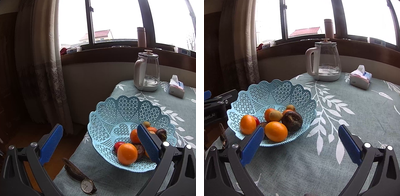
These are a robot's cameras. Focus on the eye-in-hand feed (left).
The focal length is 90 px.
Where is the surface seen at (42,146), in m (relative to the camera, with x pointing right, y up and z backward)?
(-0.050, -0.044, -0.065)

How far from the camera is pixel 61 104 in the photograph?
0.894 metres

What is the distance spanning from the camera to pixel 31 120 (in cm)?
133.6

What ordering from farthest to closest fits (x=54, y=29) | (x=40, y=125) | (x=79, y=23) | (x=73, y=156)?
(x=40, y=125)
(x=79, y=23)
(x=54, y=29)
(x=73, y=156)

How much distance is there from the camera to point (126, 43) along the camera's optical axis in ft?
2.178

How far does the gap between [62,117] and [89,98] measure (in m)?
0.372

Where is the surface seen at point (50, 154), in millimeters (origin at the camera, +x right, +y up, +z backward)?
(-48, -57, -71)

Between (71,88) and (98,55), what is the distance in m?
0.450

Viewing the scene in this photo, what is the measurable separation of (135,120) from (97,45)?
0.762 metres

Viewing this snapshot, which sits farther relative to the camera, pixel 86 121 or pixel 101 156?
pixel 86 121

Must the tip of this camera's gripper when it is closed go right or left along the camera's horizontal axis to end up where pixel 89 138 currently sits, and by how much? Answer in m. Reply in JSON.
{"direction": "left", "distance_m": 0.025}

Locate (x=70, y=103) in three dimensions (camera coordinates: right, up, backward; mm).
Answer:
(-318, -60, -1048)

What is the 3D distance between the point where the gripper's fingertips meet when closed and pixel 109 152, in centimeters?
8.6

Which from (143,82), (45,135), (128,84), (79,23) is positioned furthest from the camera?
(79,23)

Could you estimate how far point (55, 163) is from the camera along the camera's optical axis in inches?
28.83

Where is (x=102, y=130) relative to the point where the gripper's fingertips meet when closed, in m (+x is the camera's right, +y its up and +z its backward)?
(0.010, -0.043, -0.084)

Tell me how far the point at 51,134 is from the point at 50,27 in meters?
0.908

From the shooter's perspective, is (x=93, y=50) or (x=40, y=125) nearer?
(x=93, y=50)

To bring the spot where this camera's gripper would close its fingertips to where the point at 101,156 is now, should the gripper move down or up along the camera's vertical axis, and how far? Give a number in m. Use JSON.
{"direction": "down", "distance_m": 0.056}

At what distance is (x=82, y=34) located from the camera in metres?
0.794

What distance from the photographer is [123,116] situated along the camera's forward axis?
0.869 ft

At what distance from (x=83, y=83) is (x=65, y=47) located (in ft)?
1.604

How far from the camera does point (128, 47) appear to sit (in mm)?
570

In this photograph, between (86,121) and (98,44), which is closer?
(98,44)

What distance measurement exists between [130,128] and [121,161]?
11.9cm

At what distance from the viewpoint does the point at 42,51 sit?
28.23 inches

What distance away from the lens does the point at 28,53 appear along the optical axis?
80.3 centimetres
